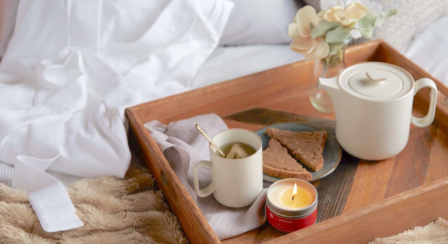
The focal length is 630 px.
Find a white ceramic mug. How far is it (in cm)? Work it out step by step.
Position in the image: (233, 172)
Endpoints: (225, 205), (242, 128)
Span in the image = √((242 - 225)² + (205 - 128)²) = 79 px
True span ≈ 11.8 cm
Distance from the camera = focal length · true span / span in the image = 630 · 11.8 / 79 = 94.1 cm
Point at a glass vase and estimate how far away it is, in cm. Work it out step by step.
Position in the image: (326, 71)
Endpoints: (315, 108), (348, 38)
Span in the image = √((348 - 315)² + (108 - 38)²) = 77 px
True span ≈ 14.1 cm
Distance from the camera = focal length · true span / span in the image = 630 · 14.1 / 77 = 115.4 cm
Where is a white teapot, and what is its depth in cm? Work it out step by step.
Position in the image: (375, 108)
Endpoints: (335, 110), (434, 105)
Span in the image = √((434 - 335)² + (110 - 105)²) = 99 px
True span ≈ 15.8 cm
Distance from the camera = focal length · true span / span in the image = 630 · 15.8 / 99 = 100.5 cm
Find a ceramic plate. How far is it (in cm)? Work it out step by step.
Position in the image: (328, 150)
Endpoints: (256, 131), (339, 161)
Span in the image = √((339 - 256)² + (161 - 131)²) = 88 px
True span ≈ 14.9 cm
Distance from the camera = focal length · true span / span in the image = 630 · 14.9 / 88 = 106.7 cm
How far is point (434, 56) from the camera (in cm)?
130.5
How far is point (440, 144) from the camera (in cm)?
106.9
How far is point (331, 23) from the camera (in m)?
1.050
